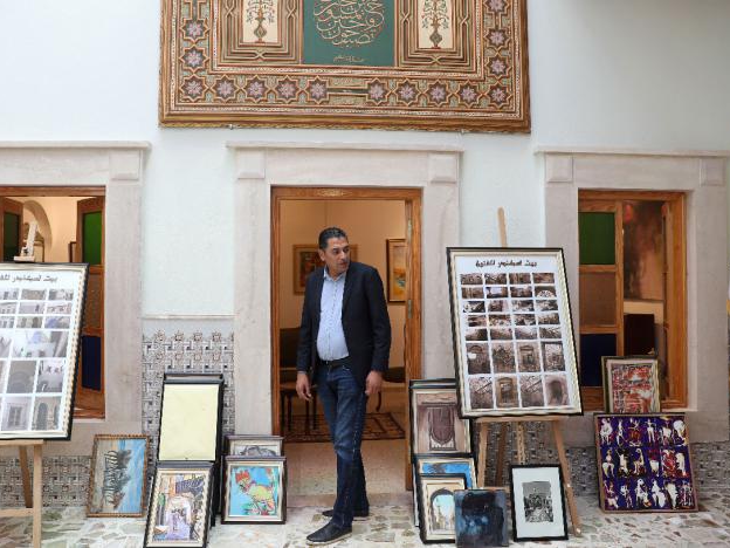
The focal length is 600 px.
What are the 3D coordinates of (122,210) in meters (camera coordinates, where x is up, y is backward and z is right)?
(0.44, -4.05, -1.66)

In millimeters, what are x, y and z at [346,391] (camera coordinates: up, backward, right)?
(-729, -3717, -114)

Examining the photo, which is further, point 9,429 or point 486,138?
point 486,138

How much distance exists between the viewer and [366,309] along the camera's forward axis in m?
3.78

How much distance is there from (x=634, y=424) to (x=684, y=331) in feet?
2.77

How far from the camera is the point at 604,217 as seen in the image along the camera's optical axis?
14.8ft

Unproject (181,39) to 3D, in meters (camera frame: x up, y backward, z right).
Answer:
(1.62, -4.12, -1.27)

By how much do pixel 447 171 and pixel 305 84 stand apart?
1161 millimetres

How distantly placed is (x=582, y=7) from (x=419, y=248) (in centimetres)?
215

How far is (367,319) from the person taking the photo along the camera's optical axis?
3.79 meters

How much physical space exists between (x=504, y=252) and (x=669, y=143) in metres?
1.66

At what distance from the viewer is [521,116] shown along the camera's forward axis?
432cm

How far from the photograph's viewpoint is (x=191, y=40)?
412 centimetres

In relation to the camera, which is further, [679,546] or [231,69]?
[231,69]

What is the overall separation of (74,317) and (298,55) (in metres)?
2.29

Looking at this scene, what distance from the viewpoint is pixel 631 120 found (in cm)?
444

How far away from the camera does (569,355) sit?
12.5 ft

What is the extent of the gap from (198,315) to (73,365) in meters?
0.88

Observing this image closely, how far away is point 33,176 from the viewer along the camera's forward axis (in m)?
4.02

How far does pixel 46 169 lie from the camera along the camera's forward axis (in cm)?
403
